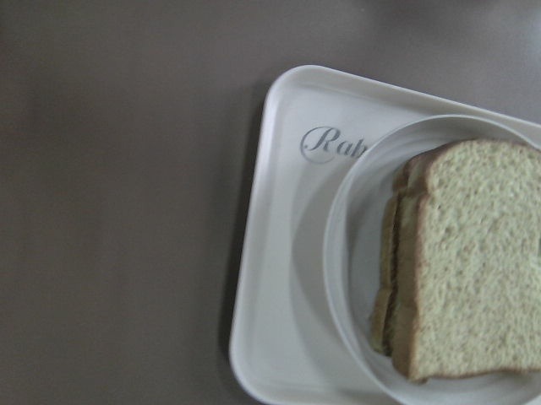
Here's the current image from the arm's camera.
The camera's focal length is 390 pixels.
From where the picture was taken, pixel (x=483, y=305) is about two hundred thirty-two millimetres away.
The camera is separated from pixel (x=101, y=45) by two hundred forty-eight millimetres.
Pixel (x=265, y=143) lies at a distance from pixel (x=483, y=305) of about one hundred sixty-six millimetres.
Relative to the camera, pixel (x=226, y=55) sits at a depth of two hundred sixty-five millimetres.
